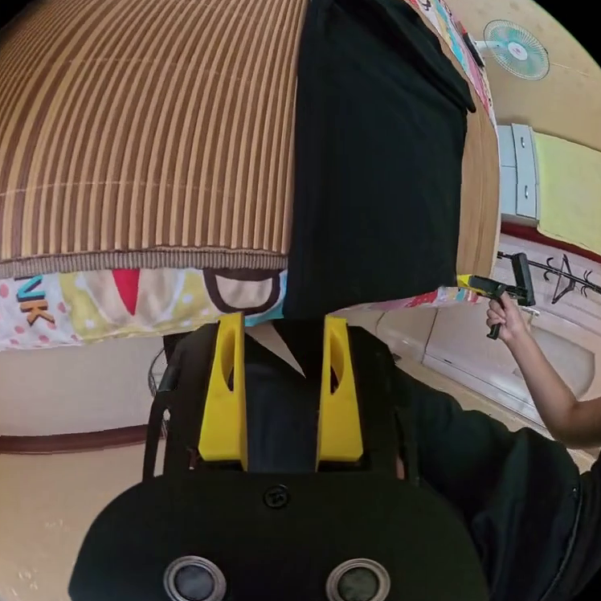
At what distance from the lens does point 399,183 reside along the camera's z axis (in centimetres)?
32.6

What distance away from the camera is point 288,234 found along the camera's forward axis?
0.24 m

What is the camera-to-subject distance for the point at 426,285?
453mm

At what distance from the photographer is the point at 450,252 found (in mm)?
501

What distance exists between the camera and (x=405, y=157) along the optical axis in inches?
12.65

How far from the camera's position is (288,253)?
250 mm

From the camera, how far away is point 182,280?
7.65 inches
